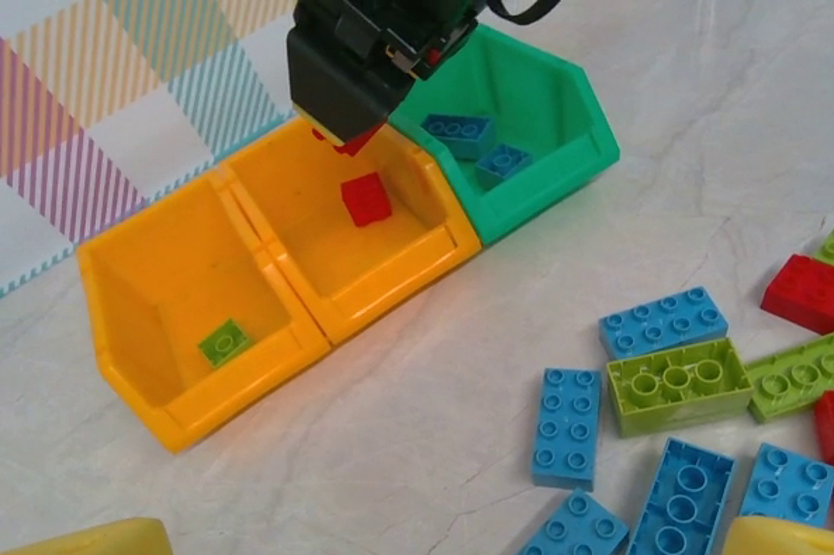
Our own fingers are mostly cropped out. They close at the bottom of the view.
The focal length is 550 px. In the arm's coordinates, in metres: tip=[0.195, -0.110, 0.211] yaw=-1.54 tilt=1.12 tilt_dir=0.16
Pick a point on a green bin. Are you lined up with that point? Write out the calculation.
Green bin: pixel (570, 120)
Where the gripper would land if lowered straight down: below the image
Offset right in the image ~ 0.059 m
Offset up in the image ~ 0.343 m
Image right, in the arm's axes = (cos(yaw), sin(yaw)) = (cos(-1.54), sin(-1.54)) = (0.031, -1.000)
Image up, in the arm's axes = (-sin(yaw), cos(yaw)) = (1.000, 0.031)
Move = offset right * image right + offset up * image up = 0.059 * (0.031, -1.000) + 0.343 * (1.000, 0.031) = (0.345, -0.048) m
Target = tip + move = (0.195, -0.110) + (0.345, -0.048) = (0.540, -0.158) m
Length of the move = sqrt(0.345**2 + (-0.048)**2) = 0.348 m
Lined up (within 0.02 m)? 0.348 >= 0.02, so no
